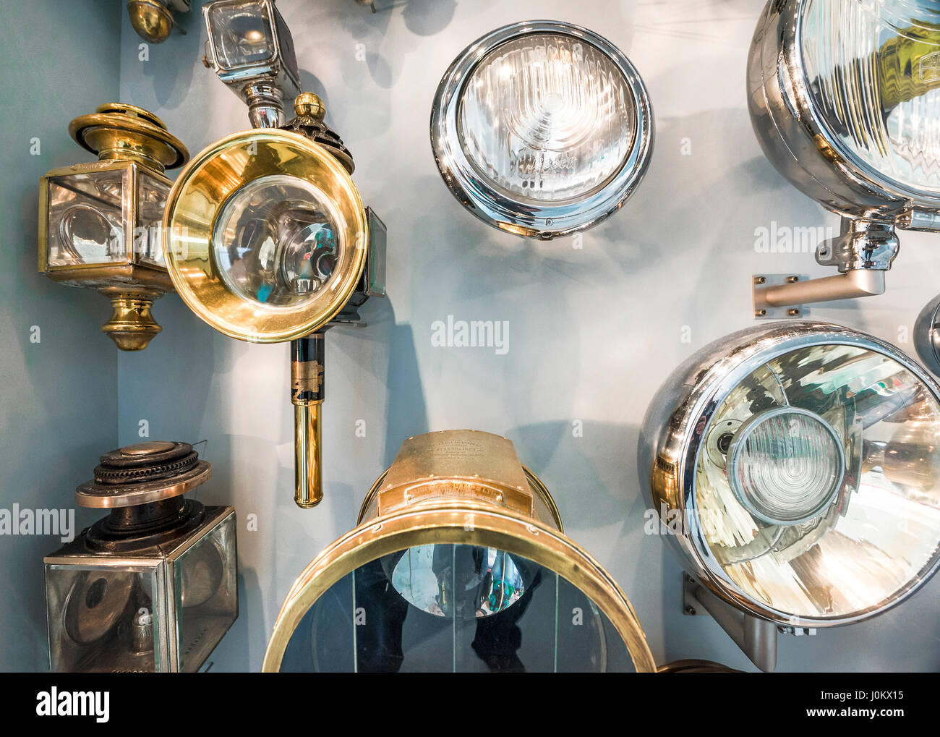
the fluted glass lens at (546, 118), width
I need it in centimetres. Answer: 16.5 centimetres
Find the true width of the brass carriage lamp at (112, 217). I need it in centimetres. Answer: 12.5 centimetres
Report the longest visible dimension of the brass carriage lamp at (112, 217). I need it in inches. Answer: 9.7 inches
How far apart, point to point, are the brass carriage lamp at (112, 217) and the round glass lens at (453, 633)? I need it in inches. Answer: 20.6 inches
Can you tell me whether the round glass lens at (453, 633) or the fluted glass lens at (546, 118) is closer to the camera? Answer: the round glass lens
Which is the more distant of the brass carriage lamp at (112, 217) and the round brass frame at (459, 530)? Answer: the brass carriage lamp
